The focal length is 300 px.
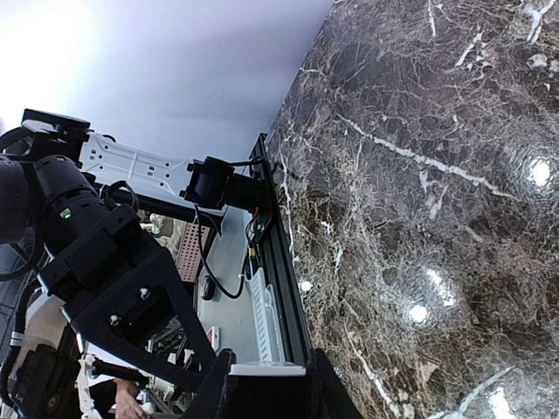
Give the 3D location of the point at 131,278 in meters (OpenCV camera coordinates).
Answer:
(-0.068, 0.033, 0.132)

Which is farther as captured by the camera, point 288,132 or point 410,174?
point 288,132

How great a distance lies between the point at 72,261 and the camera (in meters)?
0.122

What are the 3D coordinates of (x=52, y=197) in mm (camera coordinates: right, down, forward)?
(-145, -8, 162)

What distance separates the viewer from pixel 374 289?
9.45 inches

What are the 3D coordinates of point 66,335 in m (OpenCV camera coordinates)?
(-0.123, 0.076, 0.141)

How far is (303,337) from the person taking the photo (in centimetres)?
31.8

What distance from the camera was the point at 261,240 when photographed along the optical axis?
1.687 ft

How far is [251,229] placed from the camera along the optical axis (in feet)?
1.849

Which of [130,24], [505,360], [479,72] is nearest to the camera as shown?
[505,360]

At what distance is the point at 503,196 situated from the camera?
14.8 centimetres

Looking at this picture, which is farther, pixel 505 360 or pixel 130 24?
pixel 130 24

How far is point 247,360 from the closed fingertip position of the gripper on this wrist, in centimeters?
39.1

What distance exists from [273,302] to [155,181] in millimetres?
270

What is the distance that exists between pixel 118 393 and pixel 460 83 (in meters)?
1.070

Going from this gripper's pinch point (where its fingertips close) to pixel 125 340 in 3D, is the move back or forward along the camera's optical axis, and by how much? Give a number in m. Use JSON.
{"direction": "forward", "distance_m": 0.034}

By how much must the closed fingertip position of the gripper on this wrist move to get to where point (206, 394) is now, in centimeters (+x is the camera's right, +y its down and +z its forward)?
(-1.7, -0.5, -2.8)

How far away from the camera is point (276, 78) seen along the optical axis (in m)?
0.626

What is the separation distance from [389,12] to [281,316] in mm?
424

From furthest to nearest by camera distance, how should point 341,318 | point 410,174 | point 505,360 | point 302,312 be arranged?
point 302,312 > point 341,318 > point 410,174 > point 505,360

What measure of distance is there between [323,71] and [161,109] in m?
0.391

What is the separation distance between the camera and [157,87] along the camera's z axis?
0.611 meters

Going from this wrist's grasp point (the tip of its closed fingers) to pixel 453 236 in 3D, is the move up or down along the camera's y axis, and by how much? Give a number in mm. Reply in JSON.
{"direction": "up", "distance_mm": 34}

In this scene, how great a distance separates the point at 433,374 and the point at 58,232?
0.258 m

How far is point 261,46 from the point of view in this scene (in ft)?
1.898

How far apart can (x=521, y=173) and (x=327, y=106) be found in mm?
316

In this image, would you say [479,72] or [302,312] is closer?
[479,72]
